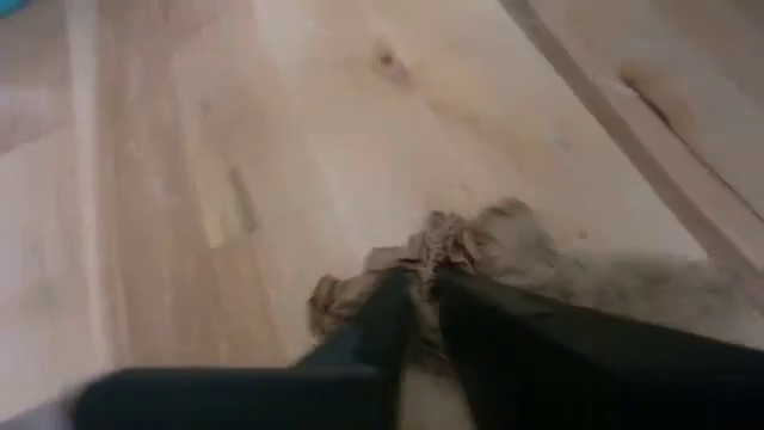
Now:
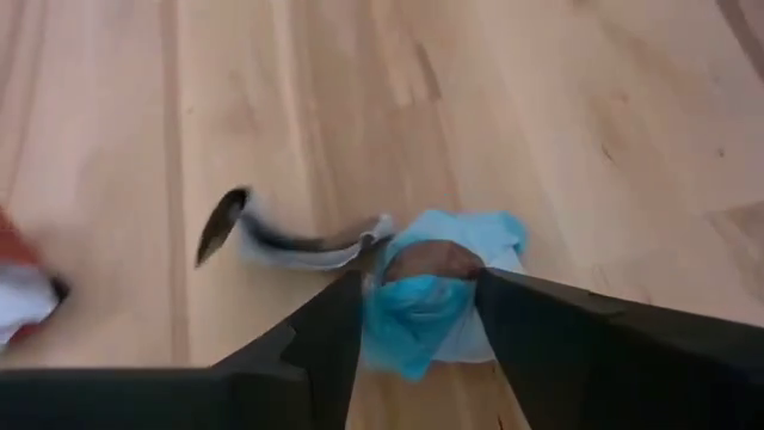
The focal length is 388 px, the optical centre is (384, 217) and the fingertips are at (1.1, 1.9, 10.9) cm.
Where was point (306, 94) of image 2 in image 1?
[110, 254]
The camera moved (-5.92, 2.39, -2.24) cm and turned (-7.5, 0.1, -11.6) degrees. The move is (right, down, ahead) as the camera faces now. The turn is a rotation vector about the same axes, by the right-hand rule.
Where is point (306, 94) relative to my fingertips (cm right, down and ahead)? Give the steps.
Same point in image 1: (110, 254)
Lens distortion: small
Corrected for the turn = (110, 254) rotated by (7.5, -0.1, 11.6) degrees = (111, 147)
Disparity in x = 111 - 306 = -195 px
Pixels from centre = 111 - 384 = -273 px
Depth = (focal length × move right - pixels from centre × move ahead) / disparity = (388 × (-5.92) - (-273) × (-2.24)) / (-195) = (-2296.96 - 611.52) / (-195) = -2908.48 / (-195) = 14.9 cm
Right of the camera = (x - centre x) × depth / focal length = (306 - 384) × 14.9 / 388 = -3.0 cm
Down from the camera = (y - centre y) × depth / focal length = (94 - 217) × 14.9 / 388 = -4.7 cm
Offset = (right, down, depth) - fingertips = (-3.0, -4.7, 14.9) - (1.1, 1.9, 10.9) = (-4.1, -6.6, 4.0) cm
Between the fingers? no
